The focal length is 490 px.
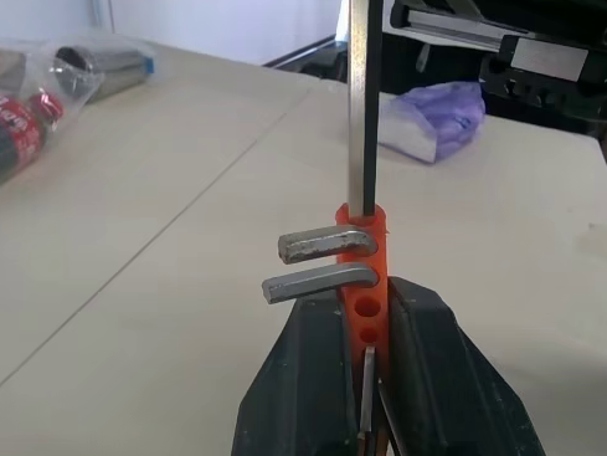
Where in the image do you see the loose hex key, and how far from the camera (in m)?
[356,92], 0.080 m

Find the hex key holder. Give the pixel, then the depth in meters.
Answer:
(363, 314), 0.084 meters

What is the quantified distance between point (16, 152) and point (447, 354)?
428 millimetres

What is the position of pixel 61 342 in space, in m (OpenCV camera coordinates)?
(-0.136, 0.065, 0.276)

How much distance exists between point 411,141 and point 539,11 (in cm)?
42.4

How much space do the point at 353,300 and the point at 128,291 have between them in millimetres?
264

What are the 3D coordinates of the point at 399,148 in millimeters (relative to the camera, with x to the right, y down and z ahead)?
(104, -86, 539)

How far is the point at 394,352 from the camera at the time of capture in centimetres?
7.6

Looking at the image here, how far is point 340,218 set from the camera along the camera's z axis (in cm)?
8.7

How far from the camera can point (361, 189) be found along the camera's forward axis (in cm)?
8.3

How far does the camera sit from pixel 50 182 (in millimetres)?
417

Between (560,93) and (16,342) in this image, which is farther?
(16,342)

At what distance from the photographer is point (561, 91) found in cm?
11.6

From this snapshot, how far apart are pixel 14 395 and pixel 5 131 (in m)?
0.238

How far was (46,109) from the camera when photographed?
0.453 metres

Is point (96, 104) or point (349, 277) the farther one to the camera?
point (96, 104)

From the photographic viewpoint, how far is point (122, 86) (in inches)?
22.98

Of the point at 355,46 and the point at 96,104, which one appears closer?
the point at 355,46

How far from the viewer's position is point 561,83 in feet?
0.380
